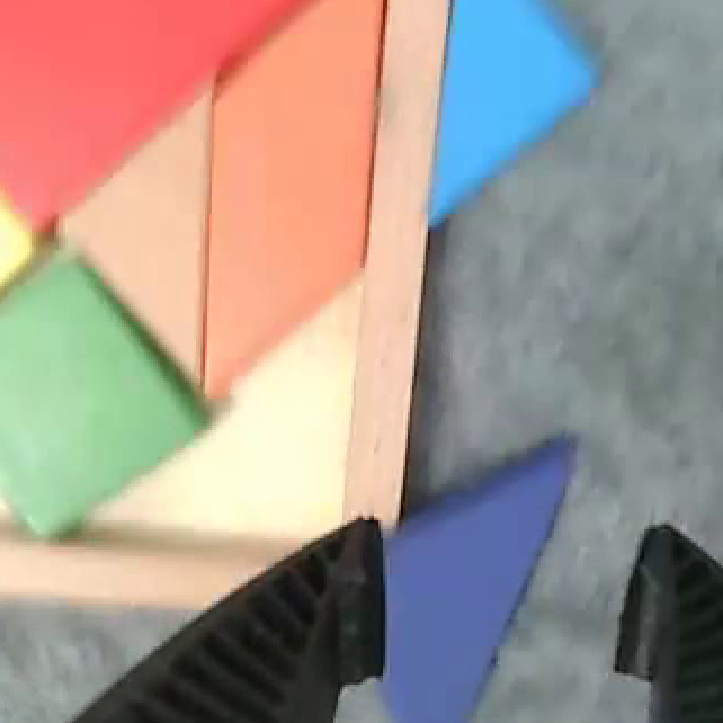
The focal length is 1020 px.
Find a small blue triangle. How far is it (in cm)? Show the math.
Location: (519, 73)
Opposite edges: (447, 61), (595, 78)
Size in the image = sqrt((595 - 447)**2 + (78 - 61)**2) = 149 px
Physical size ~ 2.4 cm
Depth = focal length * physical size / size in the image = 1020 * 2.4 / 149 = 16.4 cm
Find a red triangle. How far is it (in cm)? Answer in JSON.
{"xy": [52, 28], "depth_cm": 16.0}
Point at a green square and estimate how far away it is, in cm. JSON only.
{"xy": [52, 388], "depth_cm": 17.2}
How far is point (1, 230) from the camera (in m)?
0.17
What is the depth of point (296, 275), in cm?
16.9
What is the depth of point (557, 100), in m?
0.16
